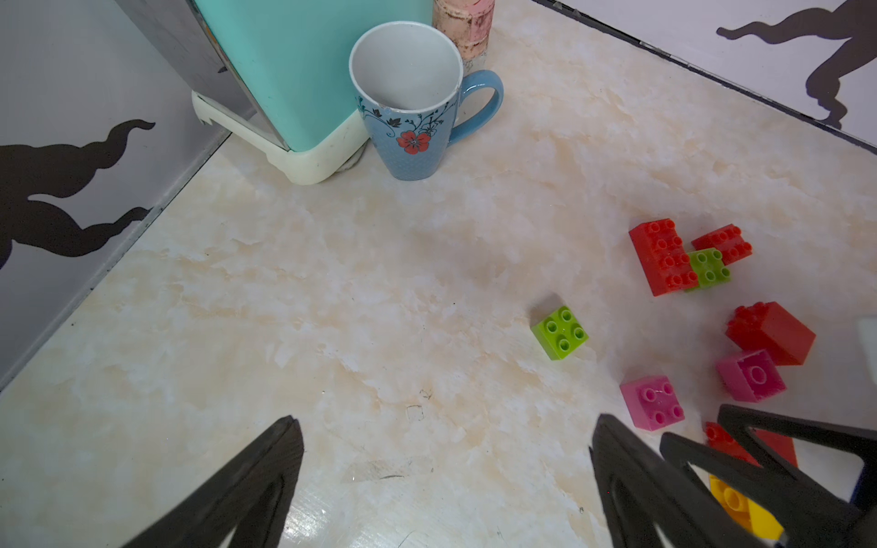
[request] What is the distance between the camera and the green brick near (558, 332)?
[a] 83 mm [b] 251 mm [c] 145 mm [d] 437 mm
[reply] [b] 251 mm
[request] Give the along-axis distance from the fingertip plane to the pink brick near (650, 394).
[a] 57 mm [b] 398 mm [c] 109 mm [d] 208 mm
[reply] [c] 109 mm
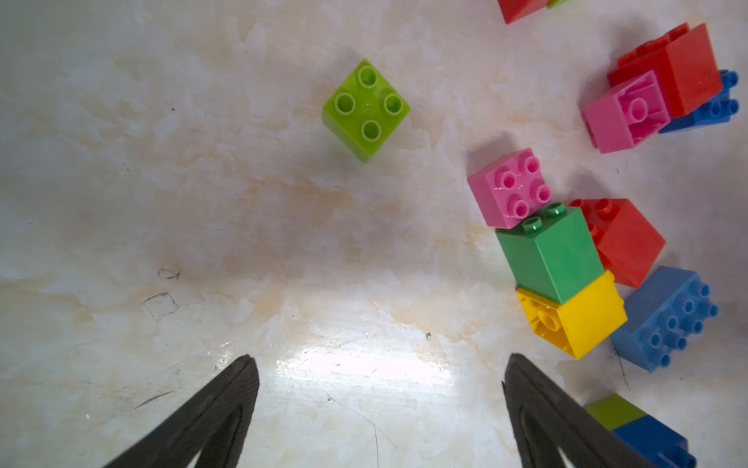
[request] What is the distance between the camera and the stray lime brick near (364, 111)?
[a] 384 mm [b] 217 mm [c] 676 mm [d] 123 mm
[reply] [d] 123 mm
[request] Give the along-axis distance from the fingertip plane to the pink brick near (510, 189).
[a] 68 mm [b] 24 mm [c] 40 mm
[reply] [a] 68 mm
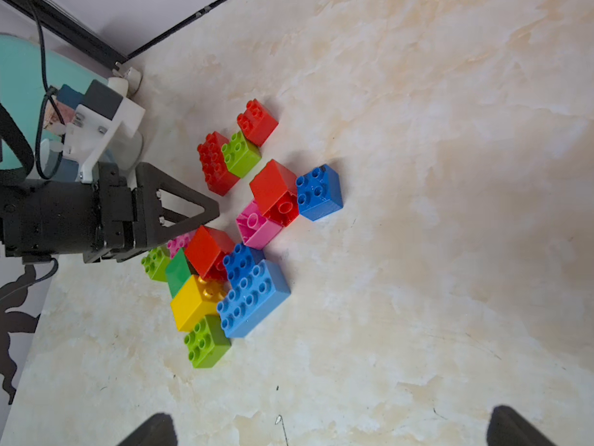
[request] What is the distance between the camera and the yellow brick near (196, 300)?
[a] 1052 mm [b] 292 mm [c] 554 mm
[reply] [b] 292 mm
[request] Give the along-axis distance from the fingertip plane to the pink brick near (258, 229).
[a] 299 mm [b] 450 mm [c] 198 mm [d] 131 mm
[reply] [c] 198 mm
